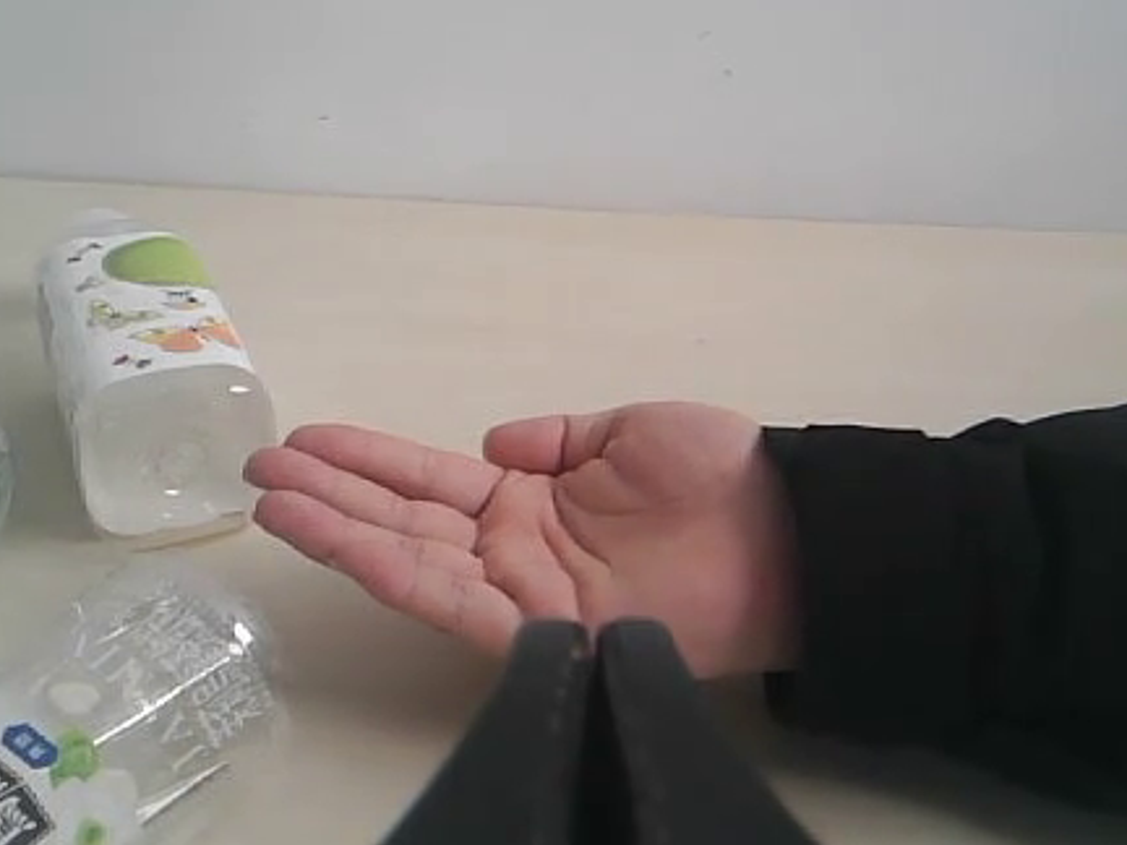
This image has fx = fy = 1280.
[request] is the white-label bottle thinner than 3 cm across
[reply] No.
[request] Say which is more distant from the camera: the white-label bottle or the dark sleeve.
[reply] The white-label bottle.
